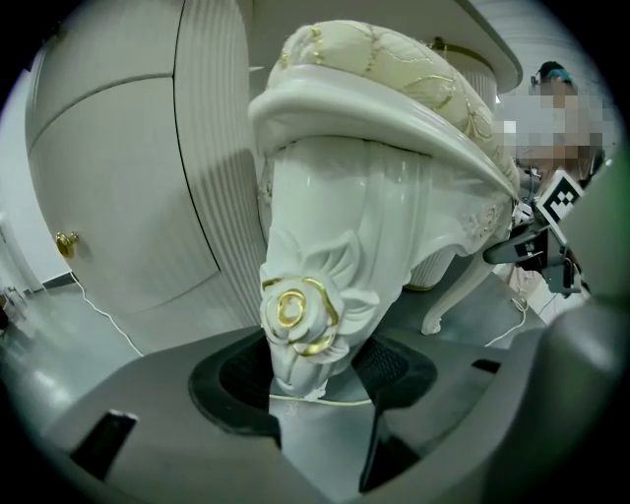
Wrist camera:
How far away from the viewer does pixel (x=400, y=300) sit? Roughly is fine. That's 469 mm.
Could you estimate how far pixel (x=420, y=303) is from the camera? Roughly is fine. Roughly 449 mm from the viewpoint.
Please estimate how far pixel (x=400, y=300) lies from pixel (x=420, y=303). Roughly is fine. Close to 80 mm.
